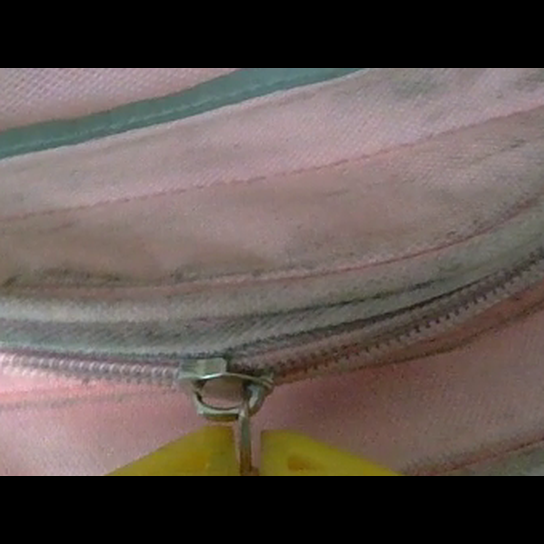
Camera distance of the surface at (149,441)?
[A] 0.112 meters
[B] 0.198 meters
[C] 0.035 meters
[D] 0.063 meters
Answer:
A
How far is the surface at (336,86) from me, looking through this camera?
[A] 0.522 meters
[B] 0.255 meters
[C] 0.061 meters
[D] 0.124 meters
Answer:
D
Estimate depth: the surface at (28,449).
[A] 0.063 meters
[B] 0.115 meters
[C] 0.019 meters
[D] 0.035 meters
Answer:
B
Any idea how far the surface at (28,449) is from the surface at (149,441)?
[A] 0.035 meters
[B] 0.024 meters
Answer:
B
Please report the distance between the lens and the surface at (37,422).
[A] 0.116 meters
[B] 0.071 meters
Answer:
A
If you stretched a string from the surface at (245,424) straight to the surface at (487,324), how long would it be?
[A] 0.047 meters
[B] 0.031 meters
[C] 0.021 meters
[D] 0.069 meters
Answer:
A
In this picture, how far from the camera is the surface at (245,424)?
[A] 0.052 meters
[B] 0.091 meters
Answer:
B
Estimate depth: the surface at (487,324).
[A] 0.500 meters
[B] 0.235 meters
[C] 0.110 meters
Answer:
C
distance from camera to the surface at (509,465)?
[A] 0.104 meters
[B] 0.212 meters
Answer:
A
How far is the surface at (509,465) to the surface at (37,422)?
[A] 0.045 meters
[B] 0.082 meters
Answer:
B
